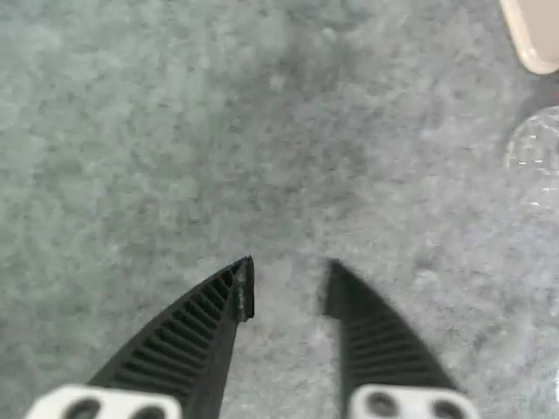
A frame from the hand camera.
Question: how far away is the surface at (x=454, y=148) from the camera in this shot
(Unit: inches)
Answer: 8in

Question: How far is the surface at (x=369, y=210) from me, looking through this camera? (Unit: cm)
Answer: 19cm

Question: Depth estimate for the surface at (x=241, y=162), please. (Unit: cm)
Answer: 17cm

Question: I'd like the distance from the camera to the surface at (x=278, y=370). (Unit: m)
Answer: 0.18m

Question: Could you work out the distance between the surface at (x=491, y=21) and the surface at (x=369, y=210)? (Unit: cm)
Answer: 12cm

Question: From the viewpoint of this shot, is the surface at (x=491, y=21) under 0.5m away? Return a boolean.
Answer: true

